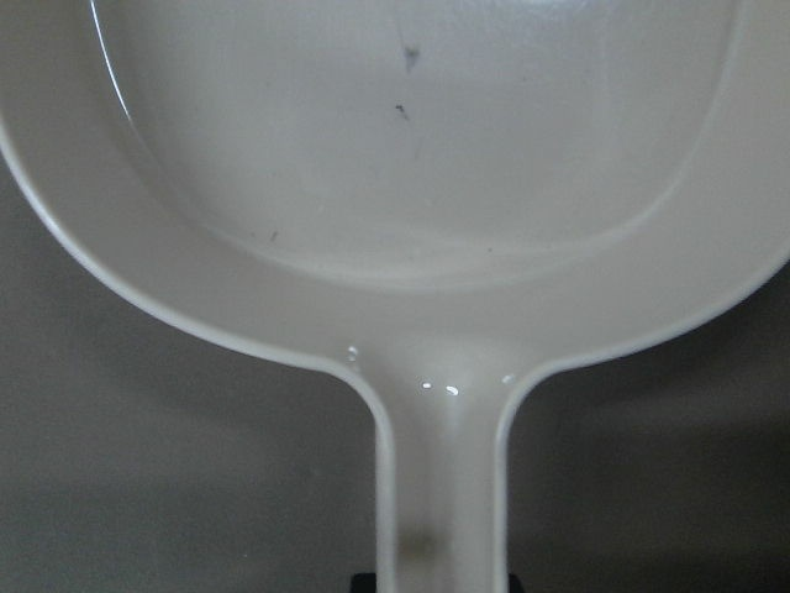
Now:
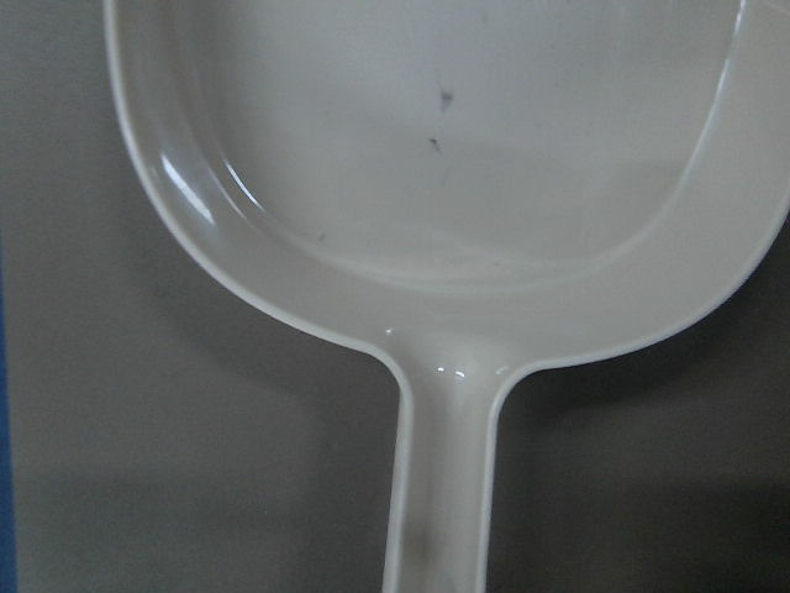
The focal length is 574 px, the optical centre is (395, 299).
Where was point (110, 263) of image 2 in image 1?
[30, 293]
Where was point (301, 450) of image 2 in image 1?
[279, 481]
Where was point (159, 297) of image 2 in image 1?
[93, 326]
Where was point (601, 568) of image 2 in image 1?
[627, 571]
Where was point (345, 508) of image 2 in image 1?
[336, 540]
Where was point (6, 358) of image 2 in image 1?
out of view
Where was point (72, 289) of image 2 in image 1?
out of view
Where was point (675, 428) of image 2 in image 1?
[695, 408]
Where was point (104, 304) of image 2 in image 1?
[29, 341]
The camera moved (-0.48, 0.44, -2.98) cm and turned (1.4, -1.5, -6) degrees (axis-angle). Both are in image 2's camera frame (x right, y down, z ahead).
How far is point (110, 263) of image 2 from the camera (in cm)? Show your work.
In image 1: (30, 293)
Lens distortion: small
With the camera's turn undone = (30, 293) rotated by (-1.4, 1.5, 6) degrees = (53, 270)
Disparity in x = 53 - 110 = -57 px
Pixels from centre = 53 - 395 = -342 px
Depth = (focal length × move right - pixels from centre × move ahead) / disparity = (574 × (-0.48) - (-342) × (-2.98)) / (-57) = (-275.52 - 1019.16) / (-57) = -1294.68 / (-57) = 22.7 cm
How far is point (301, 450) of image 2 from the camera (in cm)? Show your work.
In image 1: (279, 481)
Lens distortion: small
With the camera's turn undone = (279, 481) rotated by (-1.4, 1.5, 6) degrees = (275, 483)
Disparity in y = 483 - 450 = 33 px
Pixels from centre = 483 - 299 = 184 px
Depth = (focal length × move down - pixels from centre × move ahead) / disparity = (574 × 0.44 - 184 × (-2.98)) / 33 = (252.56 - (-548.32)) / 33 = 800.88 / 33 = 24.3 cm
